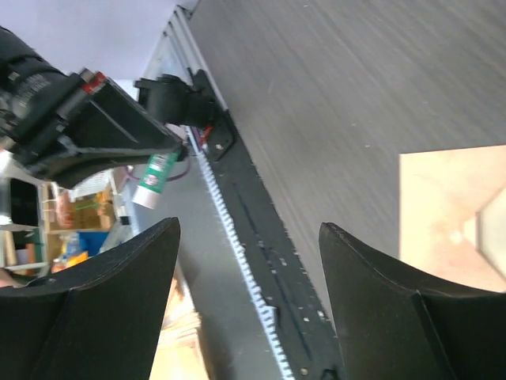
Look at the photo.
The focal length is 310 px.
Please, the length of the green glue stick? Measure in cm.
4.7

How far does the green glue stick at (160, 164) sit from the white cap at (145, 197)? Measure in cm.
3.1

I'm about to grab the green glue stick. How wide is it? Measure in cm.
1.9

